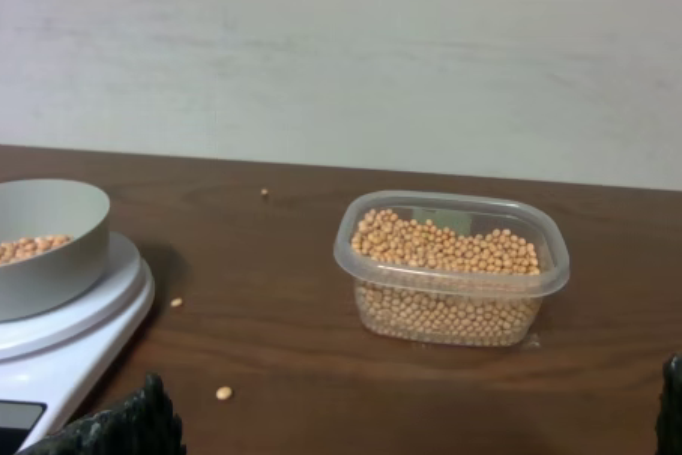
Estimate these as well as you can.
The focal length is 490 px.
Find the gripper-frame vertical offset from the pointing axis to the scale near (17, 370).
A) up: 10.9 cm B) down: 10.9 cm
B) down: 10.9 cm
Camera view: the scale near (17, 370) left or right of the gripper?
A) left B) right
A) left
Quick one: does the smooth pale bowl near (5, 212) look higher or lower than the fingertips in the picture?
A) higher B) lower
A) higher
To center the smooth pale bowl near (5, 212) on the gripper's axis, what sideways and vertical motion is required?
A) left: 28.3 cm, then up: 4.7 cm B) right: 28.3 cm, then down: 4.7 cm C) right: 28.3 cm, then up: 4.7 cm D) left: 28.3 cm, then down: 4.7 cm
D) left: 28.3 cm, then down: 4.7 cm
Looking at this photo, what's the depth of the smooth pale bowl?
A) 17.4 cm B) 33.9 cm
B) 33.9 cm
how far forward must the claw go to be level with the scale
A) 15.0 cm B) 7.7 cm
A) 15.0 cm
